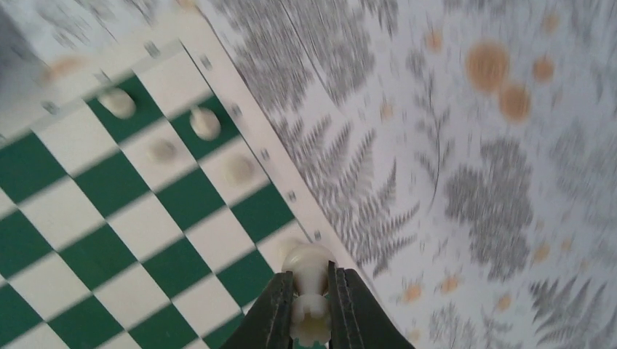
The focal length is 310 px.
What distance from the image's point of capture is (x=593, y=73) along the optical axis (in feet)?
0.893

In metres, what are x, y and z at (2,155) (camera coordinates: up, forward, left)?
(0.014, 0.198, 0.197)

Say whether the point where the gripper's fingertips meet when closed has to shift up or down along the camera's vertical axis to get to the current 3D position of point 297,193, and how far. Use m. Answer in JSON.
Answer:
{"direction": "up", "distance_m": 0.021}

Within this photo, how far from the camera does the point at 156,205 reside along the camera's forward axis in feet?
0.719

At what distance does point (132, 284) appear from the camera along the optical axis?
0.223m

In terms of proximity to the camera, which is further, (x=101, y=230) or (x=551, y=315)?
(x=551, y=315)

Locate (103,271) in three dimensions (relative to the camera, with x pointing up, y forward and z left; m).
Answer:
(-0.066, 0.218, 0.145)

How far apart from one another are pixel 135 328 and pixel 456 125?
29.3 centimetres

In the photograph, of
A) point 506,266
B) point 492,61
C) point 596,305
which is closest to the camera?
point 492,61

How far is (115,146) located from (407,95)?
0.215 m

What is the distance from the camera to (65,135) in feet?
0.668

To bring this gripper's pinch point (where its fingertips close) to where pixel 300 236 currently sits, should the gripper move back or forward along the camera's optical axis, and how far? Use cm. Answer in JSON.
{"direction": "forward", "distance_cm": 14.6}

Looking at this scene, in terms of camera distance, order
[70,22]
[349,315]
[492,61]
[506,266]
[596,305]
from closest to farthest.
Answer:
1. [349,315]
2. [70,22]
3. [492,61]
4. [506,266]
5. [596,305]

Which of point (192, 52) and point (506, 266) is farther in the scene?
point (506, 266)

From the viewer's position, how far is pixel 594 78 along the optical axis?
0.273 meters

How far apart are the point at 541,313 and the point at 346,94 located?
0.919 feet

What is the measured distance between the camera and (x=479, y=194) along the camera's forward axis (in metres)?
0.267

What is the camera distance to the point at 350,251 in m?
0.252

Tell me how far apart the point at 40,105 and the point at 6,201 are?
0.220 ft

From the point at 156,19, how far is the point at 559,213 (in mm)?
368

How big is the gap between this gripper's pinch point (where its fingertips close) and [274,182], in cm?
14.3

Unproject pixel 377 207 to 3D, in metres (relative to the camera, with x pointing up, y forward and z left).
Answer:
(-0.024, 0.252, -0.055)

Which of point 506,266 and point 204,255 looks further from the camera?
point 506,266

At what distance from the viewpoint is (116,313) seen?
0.731 ft

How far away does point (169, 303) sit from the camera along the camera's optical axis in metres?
0.229

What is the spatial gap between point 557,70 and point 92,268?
1.313 feet

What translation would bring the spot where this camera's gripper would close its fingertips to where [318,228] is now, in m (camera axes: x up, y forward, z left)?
(-0.006, 0.148, -0.005)
